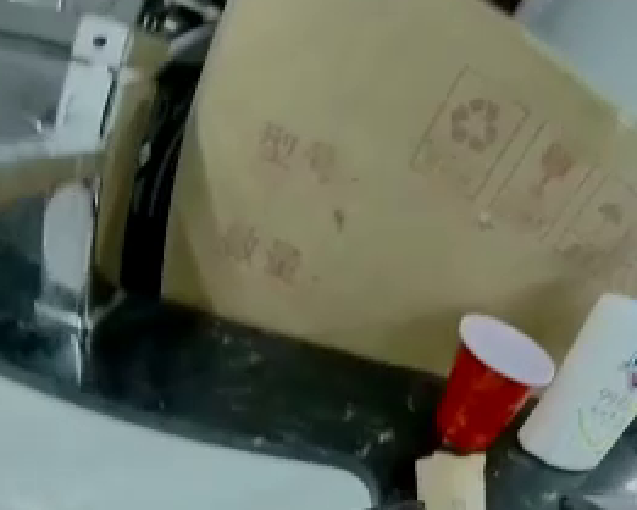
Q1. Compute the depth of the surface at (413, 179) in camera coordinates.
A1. The camera is 24.4 centimetres from the surface at (413, 179).

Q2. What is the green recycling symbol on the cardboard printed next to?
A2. The recycling symbol is a faded reddish-brown, not green, and it's next to a boxed symbol that looks like a glass.

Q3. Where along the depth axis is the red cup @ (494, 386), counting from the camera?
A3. 20.2 centimetres from the camera.

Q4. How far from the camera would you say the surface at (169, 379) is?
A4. About 24.2 centimetres.

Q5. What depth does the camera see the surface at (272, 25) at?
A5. Depth: 23.1 centimetres.

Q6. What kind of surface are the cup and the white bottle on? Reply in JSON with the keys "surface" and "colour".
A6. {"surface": "countertop", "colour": "black"}

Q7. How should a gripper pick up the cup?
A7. Grip it gently around the sides so that its thin wall isn't crushed, and keep it upright in case there's something in it.

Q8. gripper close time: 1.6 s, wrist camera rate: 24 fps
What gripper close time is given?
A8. 1.6 s

